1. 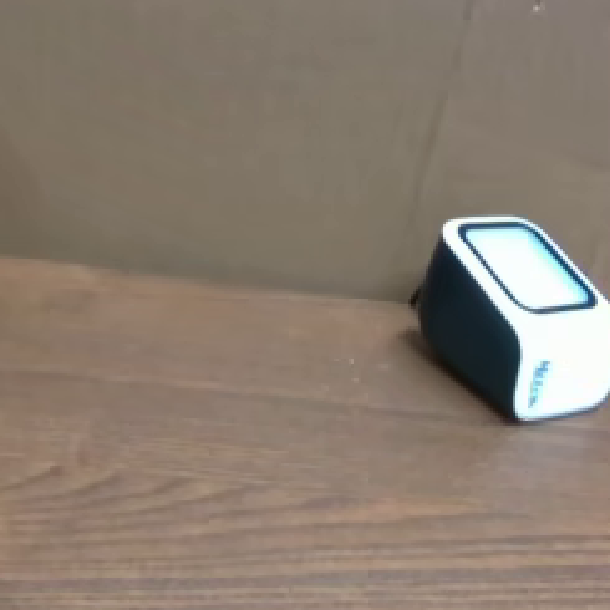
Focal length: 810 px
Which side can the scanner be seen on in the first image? right
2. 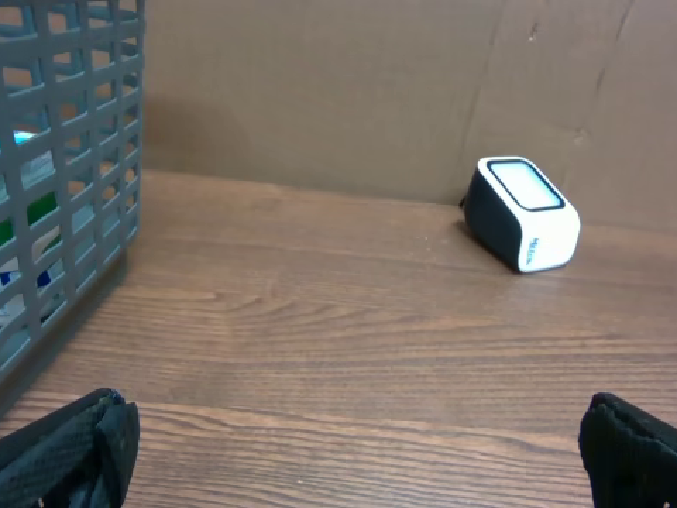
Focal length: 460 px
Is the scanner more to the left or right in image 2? right
